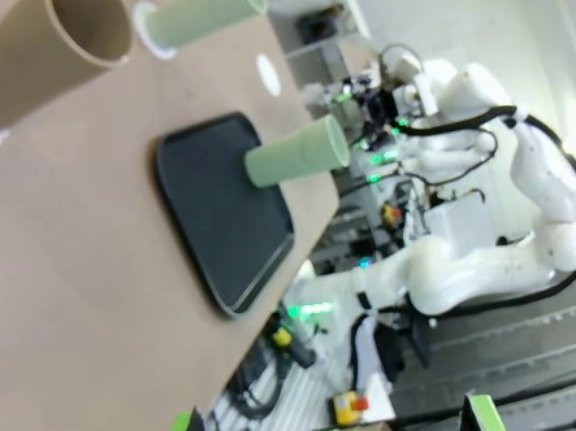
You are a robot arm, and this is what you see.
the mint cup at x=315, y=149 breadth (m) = 0.071
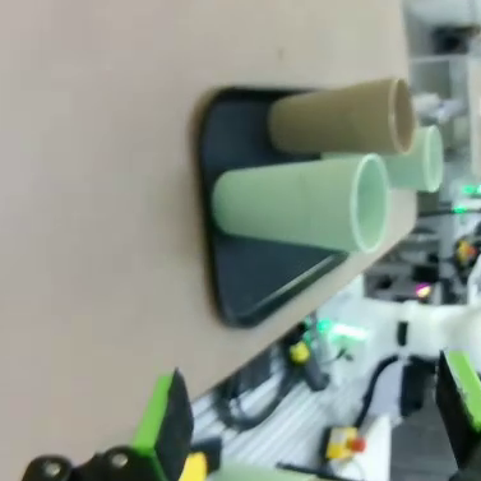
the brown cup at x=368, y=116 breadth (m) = 0.069
